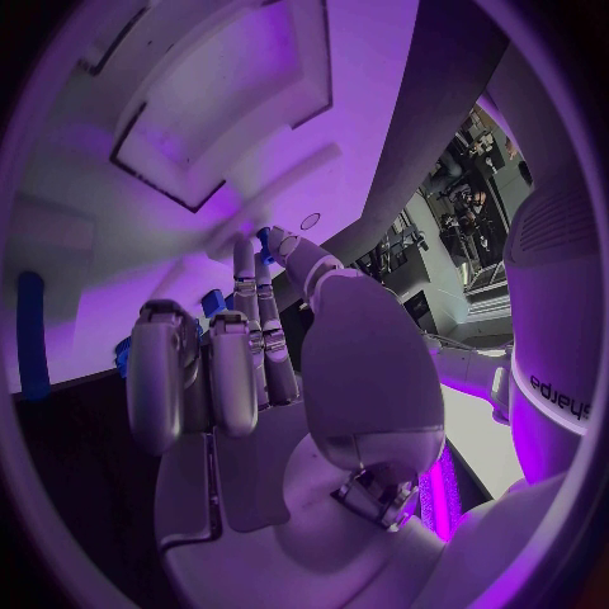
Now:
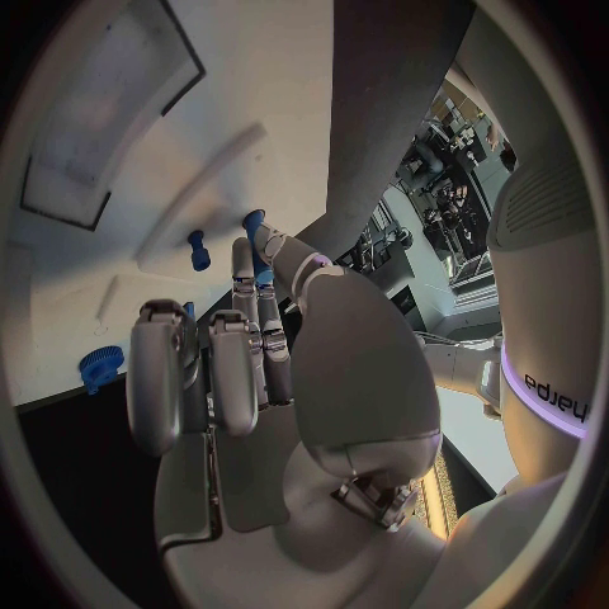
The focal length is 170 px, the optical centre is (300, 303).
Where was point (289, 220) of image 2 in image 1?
[333, 222]
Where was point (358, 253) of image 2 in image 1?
[377, 254]
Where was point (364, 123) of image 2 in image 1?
[406, 144]
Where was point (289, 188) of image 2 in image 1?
[341, 196]
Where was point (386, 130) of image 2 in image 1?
[421, 149]
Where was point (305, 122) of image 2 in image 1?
[366, 144]
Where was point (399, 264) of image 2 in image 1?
[414, 268]
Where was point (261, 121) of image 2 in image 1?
[336, 141]
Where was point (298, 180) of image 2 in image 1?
[349, 190]
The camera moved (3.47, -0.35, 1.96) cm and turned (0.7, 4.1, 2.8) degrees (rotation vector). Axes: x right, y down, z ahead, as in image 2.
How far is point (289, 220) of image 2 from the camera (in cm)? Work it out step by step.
In image 1: (333, 222)
Lens distortion: too large to triangulate
Depth ≈ 18.4 cm
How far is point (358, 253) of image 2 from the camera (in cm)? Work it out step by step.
In image 1: (377, 254)
Lens distortion: too large to triangulate
Depth ≈ 74.4 cm
